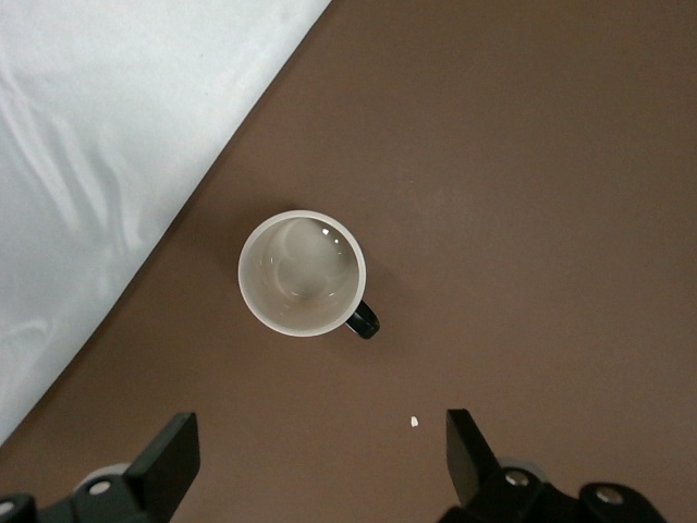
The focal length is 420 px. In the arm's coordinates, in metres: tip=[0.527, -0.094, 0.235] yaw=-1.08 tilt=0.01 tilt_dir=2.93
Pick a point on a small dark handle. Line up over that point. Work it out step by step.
Small dark handle: at (364, 321)
Where the gripper would land: (335, 318)
Gap right in the image ≈ 0.022 m
Gap up in the image ≈ -0.008 m
Image right, in the arm's axes = (cos(yaw), sin(yaw)) = (cos(-1.08), sin(-1.08)) = (0.471, -0.882)
Image up, in the arm's axes = (-sin(yaw), cos(yaw)) = (0.882, 0.471)
Move = gap right × image right + gap up × image up = 0.022 × (0.471, -0.882) + (-0.008) × (0.882, 0.471) = (0.003, -0.023) m
New position = tip + move = (0.527, -0.094) + (0.003, -0.023) = (0.530, -0.117) m
Length of the move = √(0.003² + (-0.023)²) = 0.023 m
Already lined up (within 0.02 m)? 0.023 ≥ 0.02, so no
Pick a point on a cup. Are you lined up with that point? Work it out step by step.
Cup: at (301, 271)
Where the gripper would land: (335, 318)
Gap right in the image ≈ -0.035 m
Gap up in the image ≈ 0.023 m
Image right, in the arm's axes = (cos(yaw), sin(yaw)) = (cos(-1.08), sin(-1.08)) = (0.471, -0.882)
Image up, in the arm's axes = (-sin(yaw), cos(yaw)) = (0.882, 0.471)
Move = gap right × image right + gap up × image up = -0.035 × (0.471, -0.882) + 0.023 × (0.882, 0.471) = (0.004, 0.042) m
New position = tip + move = (0.527, -0.094) + (0.004, 0.042) = (0.531, -0.052) m
Length of the move = √(0.004² + 0.042²) = 0.042 m
Lined up (within 0.02 m)? 0.042 ≥ 0.02, so no
